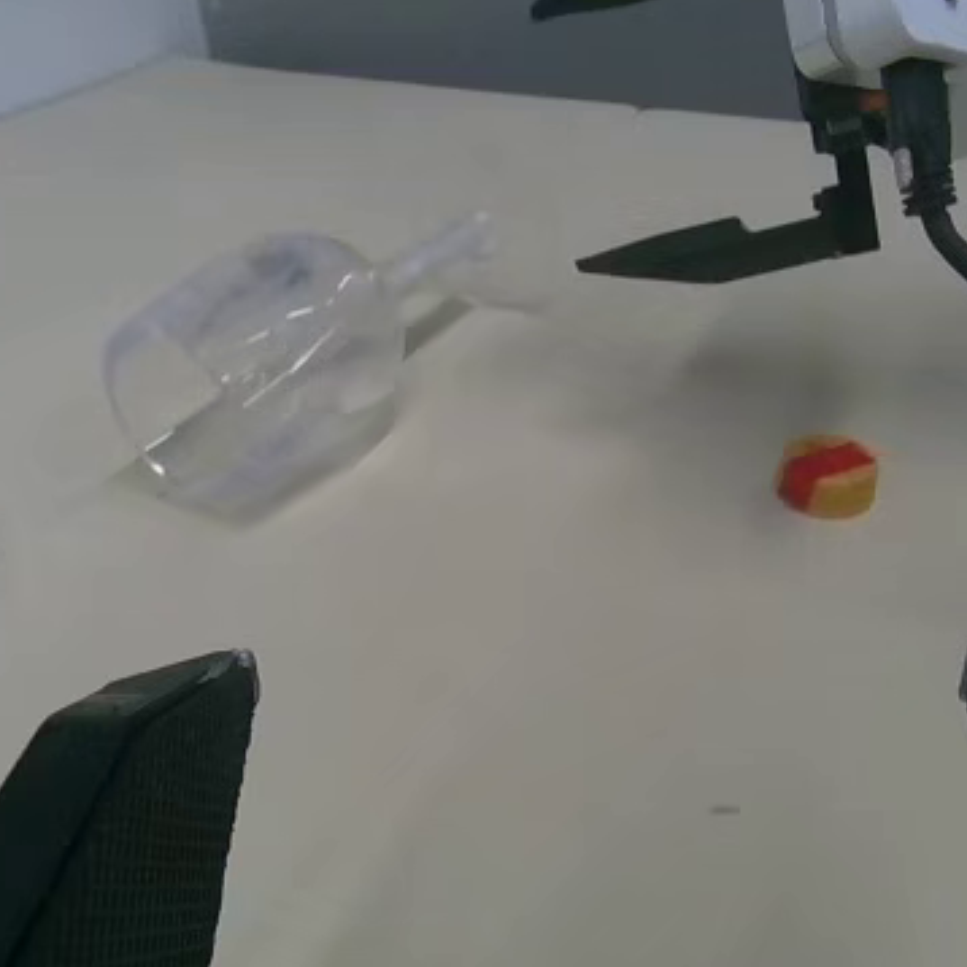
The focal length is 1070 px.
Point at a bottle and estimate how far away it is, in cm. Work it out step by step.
Location: (257, 376)
Endpoints: (258, 243), (375, 444)
Apparent size = √((375 − 258)² + (444 − 243)²) = 233 px
Real size ≈ 8.5 cm
Depth = focal length × real size / apparent size = 1070 × 8.5 / 233 = 39.0 cm
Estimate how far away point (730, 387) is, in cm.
38.4
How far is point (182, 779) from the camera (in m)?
0.083
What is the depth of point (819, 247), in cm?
30.0
